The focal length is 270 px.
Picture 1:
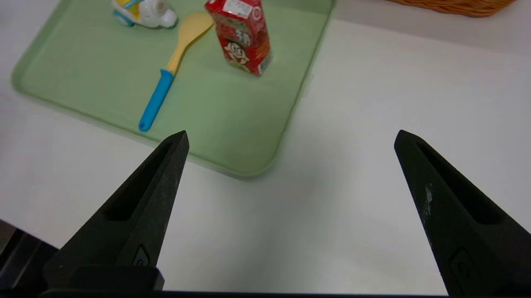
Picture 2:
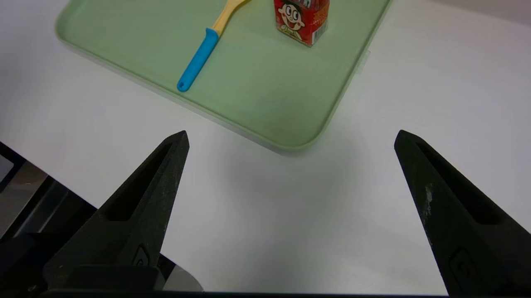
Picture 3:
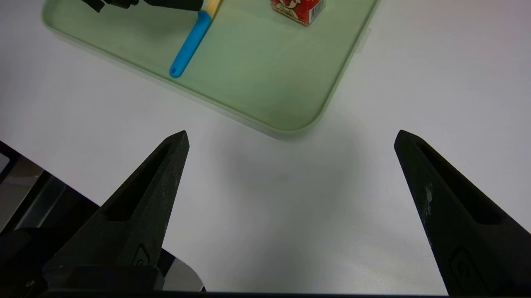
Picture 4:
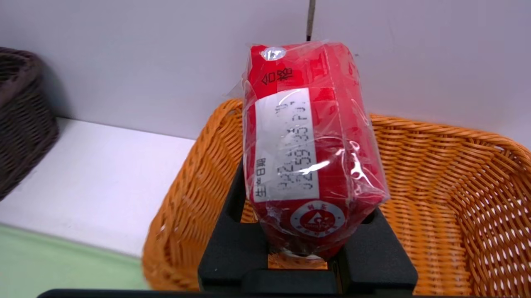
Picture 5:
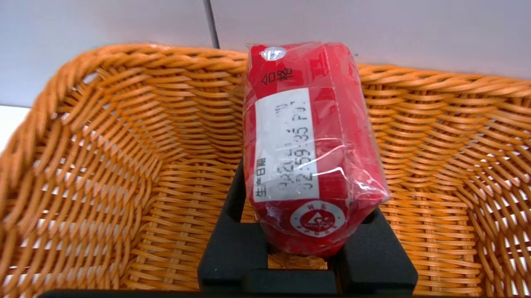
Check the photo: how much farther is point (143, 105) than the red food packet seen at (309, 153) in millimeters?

116 millimetres

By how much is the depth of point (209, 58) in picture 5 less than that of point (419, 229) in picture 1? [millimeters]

97 millimetres

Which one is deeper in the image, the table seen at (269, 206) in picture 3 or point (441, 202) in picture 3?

the table seen at (269, 206) in picture 3

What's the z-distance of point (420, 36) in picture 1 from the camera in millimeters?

308 millimetres

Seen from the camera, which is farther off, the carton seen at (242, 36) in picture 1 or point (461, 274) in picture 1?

the carton seen at (242, 36) in picture 1

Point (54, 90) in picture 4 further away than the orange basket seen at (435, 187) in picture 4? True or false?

true

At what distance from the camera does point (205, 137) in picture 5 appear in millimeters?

198 millimetres

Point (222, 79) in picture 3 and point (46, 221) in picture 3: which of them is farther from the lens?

point (46, 221) in picture 3

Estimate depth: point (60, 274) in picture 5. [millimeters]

138 millimetres

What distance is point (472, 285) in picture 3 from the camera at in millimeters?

67 millimetres

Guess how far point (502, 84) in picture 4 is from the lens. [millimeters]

229 millimetres

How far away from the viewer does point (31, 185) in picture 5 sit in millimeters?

127 millimetres

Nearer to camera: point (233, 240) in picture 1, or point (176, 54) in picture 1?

point (233, 240) in picture 1

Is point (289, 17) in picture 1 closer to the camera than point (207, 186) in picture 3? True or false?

false

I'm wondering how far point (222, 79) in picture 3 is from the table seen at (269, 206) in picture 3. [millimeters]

138 millimetres

